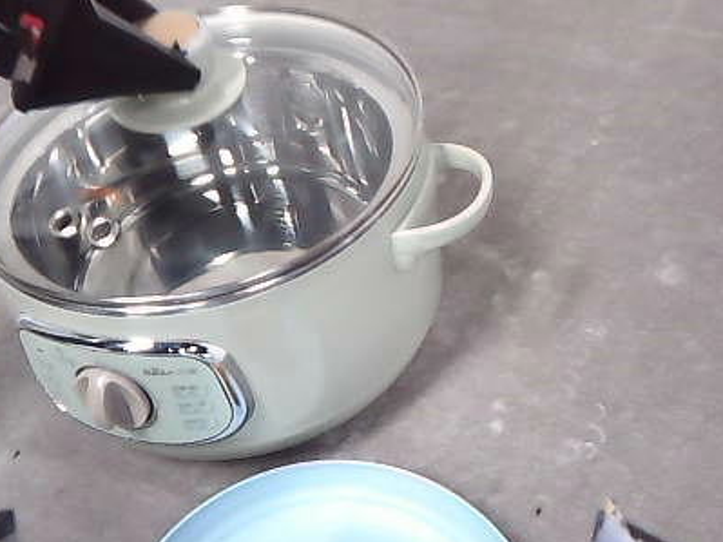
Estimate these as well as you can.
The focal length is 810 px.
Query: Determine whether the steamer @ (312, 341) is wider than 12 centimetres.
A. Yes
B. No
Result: A
